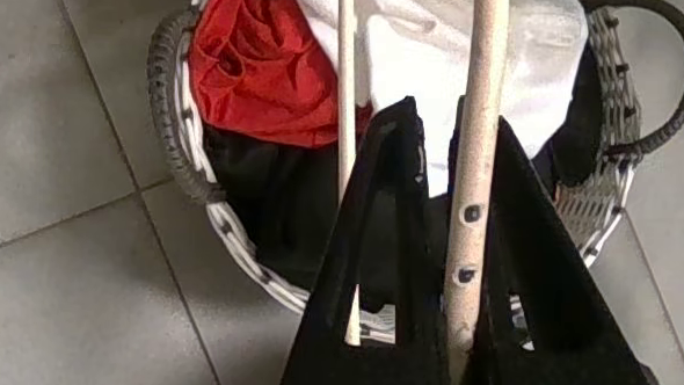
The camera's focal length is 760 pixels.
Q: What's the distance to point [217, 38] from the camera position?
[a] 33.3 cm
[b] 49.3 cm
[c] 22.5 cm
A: b
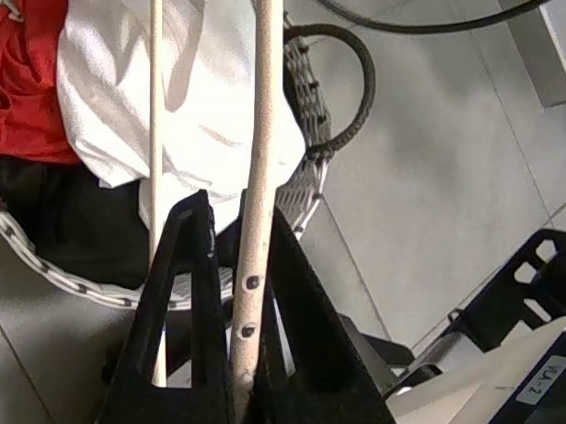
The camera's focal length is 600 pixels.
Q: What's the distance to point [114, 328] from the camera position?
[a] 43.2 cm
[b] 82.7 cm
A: b
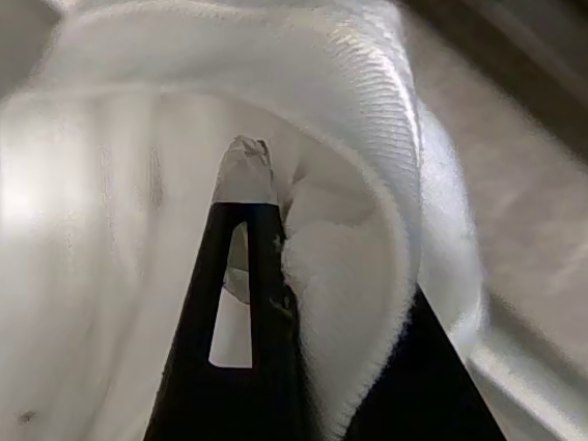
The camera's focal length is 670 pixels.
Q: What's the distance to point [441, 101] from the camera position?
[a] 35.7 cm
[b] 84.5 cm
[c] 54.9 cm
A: a
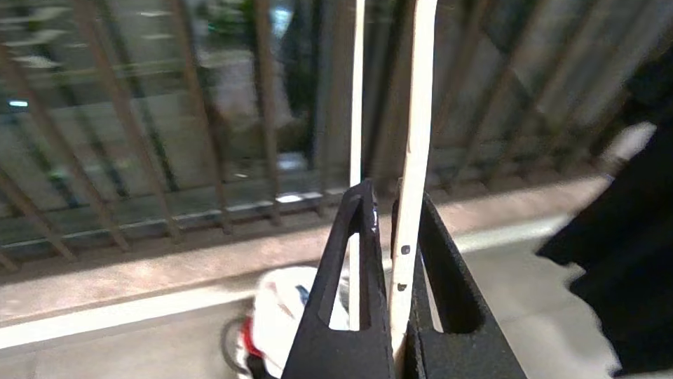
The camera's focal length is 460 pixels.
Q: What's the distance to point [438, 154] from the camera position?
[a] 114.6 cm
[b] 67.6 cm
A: a
